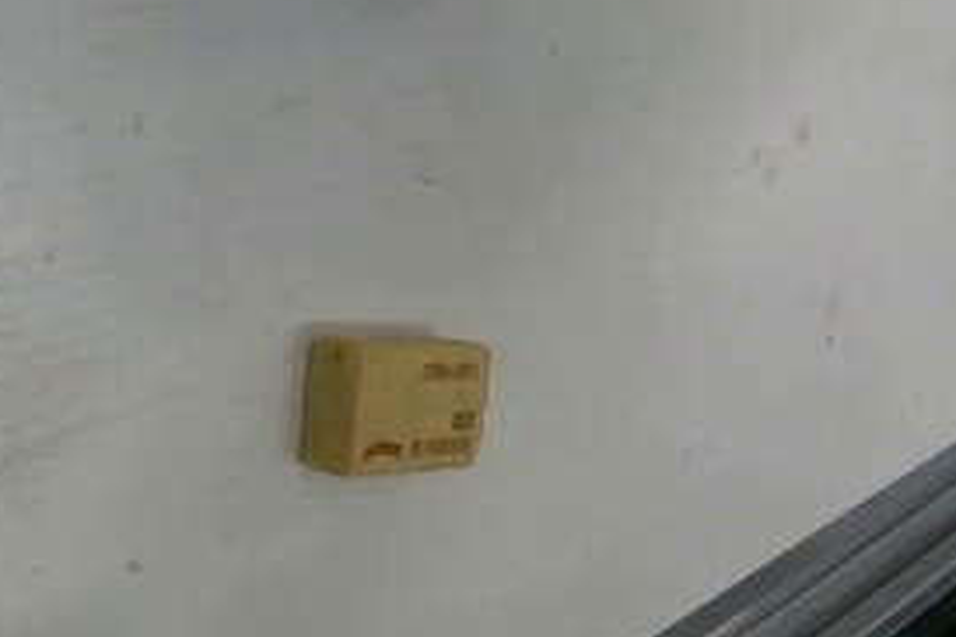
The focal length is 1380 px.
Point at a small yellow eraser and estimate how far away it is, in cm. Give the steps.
Pixel: (393, 400)
Edges: (393, 337), (393, 474)
Apparent span = 474 - 337 = 137 px
True span ≈ 2.3 cm
Distance from the camera = focal length · true span / apparent span = 1380 · 2.3 / 137 = 23.2 cm
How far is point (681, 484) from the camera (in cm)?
31.7
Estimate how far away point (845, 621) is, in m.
0.394
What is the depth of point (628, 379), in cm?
29.2
